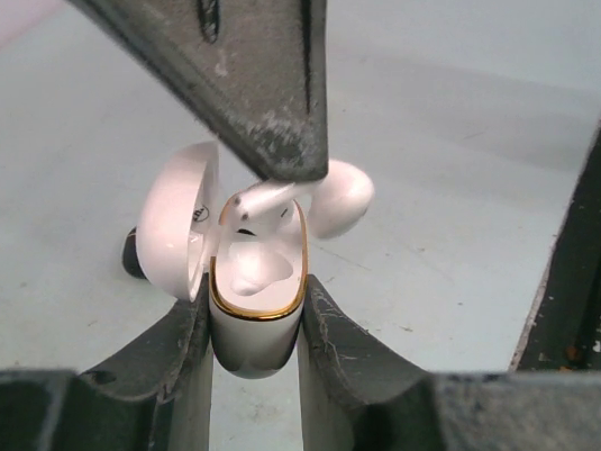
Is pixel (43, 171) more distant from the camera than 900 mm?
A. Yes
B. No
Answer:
B. No
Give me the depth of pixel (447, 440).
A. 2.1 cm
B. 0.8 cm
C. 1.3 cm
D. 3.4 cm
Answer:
D. 3.4 cm
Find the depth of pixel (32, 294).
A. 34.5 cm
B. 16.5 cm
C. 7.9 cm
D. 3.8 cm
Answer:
A. 34.5 cm
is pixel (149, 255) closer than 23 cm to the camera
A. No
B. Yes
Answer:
B. Yes
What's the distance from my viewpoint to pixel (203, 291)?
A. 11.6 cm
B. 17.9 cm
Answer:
A. 11.6 cm
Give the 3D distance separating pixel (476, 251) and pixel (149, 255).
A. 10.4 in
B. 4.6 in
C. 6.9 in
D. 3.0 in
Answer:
A. 10.4 in
